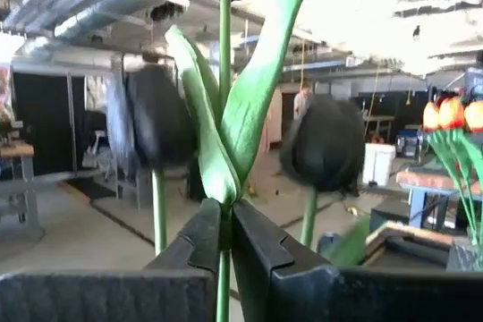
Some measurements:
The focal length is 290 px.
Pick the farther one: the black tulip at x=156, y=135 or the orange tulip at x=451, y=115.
the orange tulip
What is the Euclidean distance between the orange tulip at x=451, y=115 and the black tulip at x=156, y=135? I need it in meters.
0.537m
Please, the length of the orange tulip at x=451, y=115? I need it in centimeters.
4.8cm
